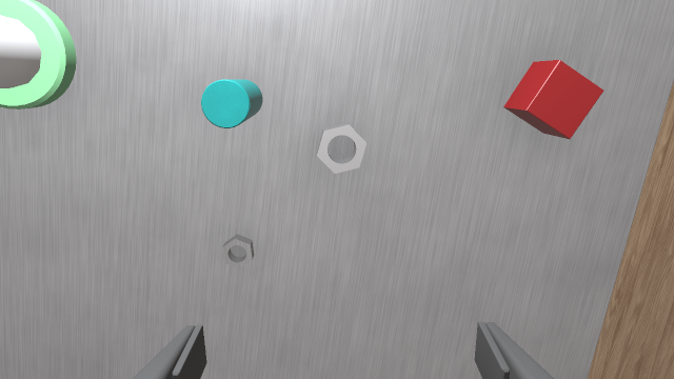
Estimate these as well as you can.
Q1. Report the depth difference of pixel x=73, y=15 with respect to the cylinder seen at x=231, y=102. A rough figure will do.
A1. 64 mm

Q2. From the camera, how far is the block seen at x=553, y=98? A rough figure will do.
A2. 373 mm

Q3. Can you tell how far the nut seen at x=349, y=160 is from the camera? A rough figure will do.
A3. 407 mm

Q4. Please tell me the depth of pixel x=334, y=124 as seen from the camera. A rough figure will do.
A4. 414 mm

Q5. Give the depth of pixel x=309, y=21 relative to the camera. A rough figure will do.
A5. 393 mm

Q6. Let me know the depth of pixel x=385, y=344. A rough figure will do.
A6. 468 mm

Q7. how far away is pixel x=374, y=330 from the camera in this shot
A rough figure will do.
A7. 464 mm

